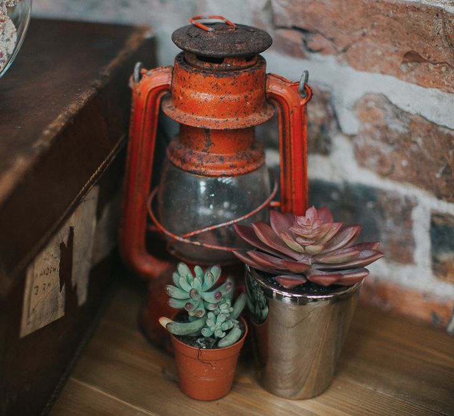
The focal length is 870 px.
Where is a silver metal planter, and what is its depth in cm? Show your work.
Position in the image: (297, 334)
Opposite edges: (293, 290), (299, 398)
Span in the image = sqrt((299 - 293)^2 + (398 - 290)^2) = 108 px
Real span ≈ 7.8 cm
Distance from the camera = focal length * real span / span in the image = 870 * 7.8 / 108 = 62.8 cm
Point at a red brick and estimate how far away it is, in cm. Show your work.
Position in the image: (371, 214)
Opposite edges: (310, 180), (413, 240)
Span in the image = sqrt((413 - 310)^2 + (240 - 180)^2) = 119 px
Real span ≈ 10.0 cm
Distance from the camera = focal length * real span / span in the image = 870 * 10.0 / 119 = 73.1 cm
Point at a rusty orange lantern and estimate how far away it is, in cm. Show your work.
Position in the image: (210, 148)
Opposite edges: (152, 323), (247, 26)
Span in the image = sqrt((247 - 152)^2 + (323 - 26)^2) = 312 px
Real span ≈ 23.2 cm
Distance from the camera = focal length * real span / span in the image = 870 * 23.2 / 312 = 64.7 cm
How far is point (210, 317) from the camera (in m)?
0.618
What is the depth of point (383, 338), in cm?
71.9
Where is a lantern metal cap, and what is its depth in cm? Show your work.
Position in the image: (222, 40)
Opposite edges: (172, 38), (271, 42)
Span in the image = sqrt((271 - 172)^2 + (42 - 38)^2) = 99 px
Real span ≈ 6.9 cm
Distance from the camera = focal length * real span / span in the image = 870 * 6.9 / 99 = 60.6 cm
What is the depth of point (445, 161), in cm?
67.4
